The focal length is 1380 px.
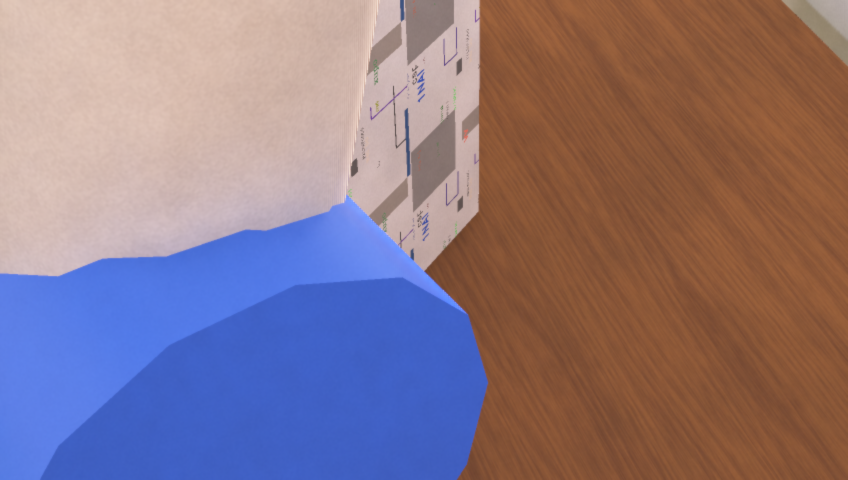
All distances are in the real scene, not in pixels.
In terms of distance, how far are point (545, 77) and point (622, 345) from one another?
0.559ft

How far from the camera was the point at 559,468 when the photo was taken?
1.563 feet

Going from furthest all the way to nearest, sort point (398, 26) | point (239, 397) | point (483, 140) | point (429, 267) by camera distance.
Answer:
point (483, 140)
point (429, 267)
point (398, 26)
point (239, 397)

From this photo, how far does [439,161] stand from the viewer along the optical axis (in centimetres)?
52.3

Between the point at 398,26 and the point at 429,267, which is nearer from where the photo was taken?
the point at 398,26

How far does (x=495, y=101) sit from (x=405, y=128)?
147 mm

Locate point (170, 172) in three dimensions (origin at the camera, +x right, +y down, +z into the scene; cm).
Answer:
(-4.1, -1.1, 22.3)

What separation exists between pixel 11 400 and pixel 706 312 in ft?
1.150

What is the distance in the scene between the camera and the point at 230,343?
226 millimetres

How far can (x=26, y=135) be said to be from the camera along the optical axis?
0.726 ft

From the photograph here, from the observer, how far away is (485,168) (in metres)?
0.595

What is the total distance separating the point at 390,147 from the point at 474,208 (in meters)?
0.092

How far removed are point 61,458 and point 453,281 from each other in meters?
0.335

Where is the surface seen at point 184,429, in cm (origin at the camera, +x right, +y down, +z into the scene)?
(-4.0, 3.2, 23.1)

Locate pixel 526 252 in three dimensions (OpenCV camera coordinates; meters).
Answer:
(0.041, 0.005, 0.556)

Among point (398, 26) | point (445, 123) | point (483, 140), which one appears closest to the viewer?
point (398, 26)

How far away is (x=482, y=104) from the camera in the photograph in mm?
628

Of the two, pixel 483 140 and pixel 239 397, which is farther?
pixel 483 140

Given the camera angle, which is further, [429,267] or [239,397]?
[429,267]

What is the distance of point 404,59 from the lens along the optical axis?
1.542 feet

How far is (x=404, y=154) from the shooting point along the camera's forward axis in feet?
1.627

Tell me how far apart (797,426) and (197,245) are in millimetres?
312

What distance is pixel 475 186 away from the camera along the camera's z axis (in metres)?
0.561
